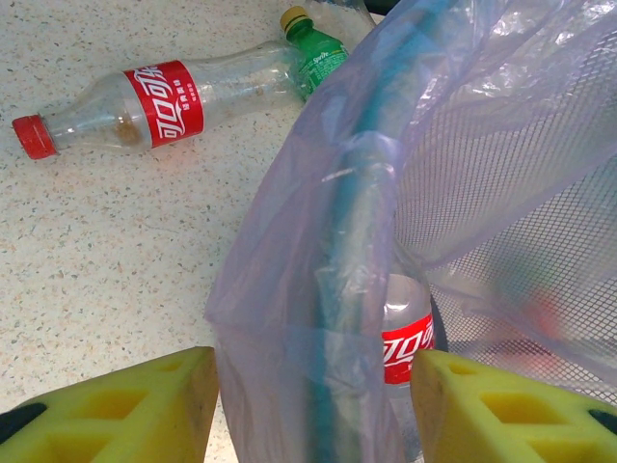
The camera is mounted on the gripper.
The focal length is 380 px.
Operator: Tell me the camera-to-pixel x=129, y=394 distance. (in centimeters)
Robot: 6.9
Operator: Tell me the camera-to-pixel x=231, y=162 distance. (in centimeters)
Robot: 35.7
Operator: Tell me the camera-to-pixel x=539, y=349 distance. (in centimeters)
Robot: 26.7
